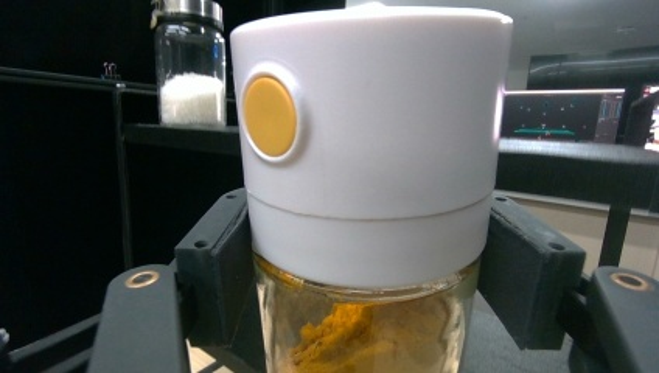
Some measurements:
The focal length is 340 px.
depth to pixel x=536, y=47 (m): 4.230
distance from pixel x=218, y=237 to the jar at x=372, y=202 (m): 0.037
sensor-to-jar at x=372, y=202 distance (m): 0.062
pixel x=574, y=24 camera distance (m): 3.924
pixel x=210, y=264 distance from pixel x=536, y=47 (m): 5.239
depth to pixel x=210, y=264 (m): 0.072
pixel x=218, y=237 depth estimate (m): 0.077
pixel x=142, y=87 distance from lens (m): 1.058
